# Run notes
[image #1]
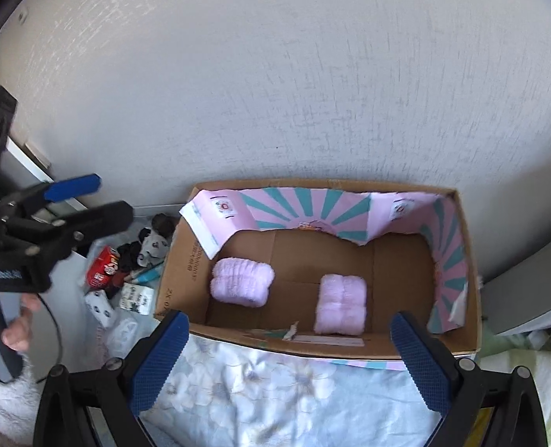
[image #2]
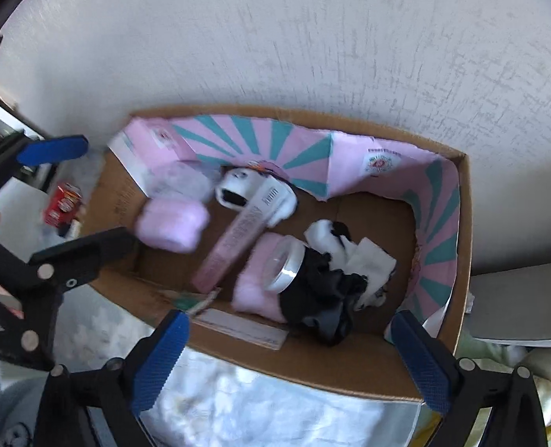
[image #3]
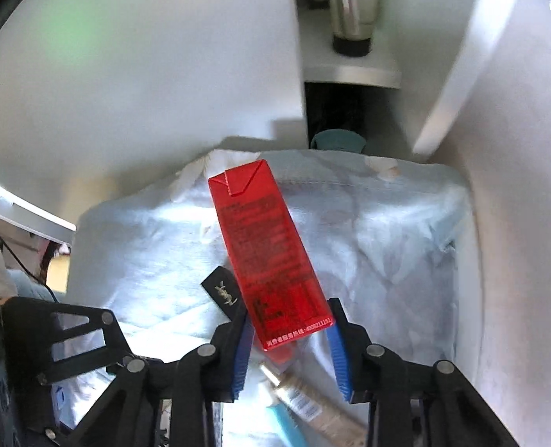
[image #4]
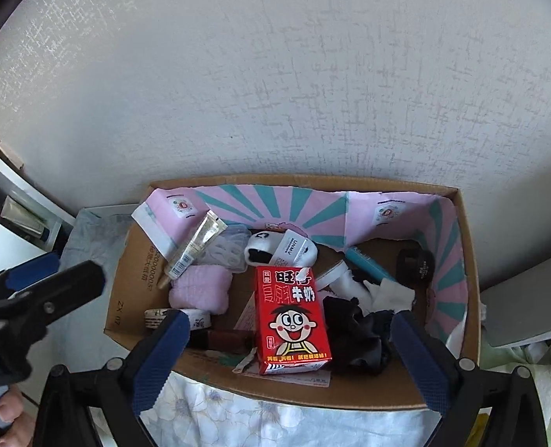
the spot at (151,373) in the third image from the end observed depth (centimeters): 6.5
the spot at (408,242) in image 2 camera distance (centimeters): 21.5
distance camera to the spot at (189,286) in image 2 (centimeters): 24.7
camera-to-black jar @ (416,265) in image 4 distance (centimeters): 19.8
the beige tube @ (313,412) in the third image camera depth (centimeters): 13.6
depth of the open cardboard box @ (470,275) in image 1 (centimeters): 16.5
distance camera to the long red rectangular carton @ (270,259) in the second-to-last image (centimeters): 10.8
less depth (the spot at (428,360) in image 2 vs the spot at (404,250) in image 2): spot at (428,360) in image 2
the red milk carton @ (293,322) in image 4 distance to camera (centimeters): 15.8
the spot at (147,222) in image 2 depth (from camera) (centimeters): 23.4
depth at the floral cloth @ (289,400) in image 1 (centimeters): 22.8
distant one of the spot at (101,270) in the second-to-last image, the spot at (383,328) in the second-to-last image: spot at (101,270) in the second-to-last image
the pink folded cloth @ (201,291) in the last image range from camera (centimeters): 23.3
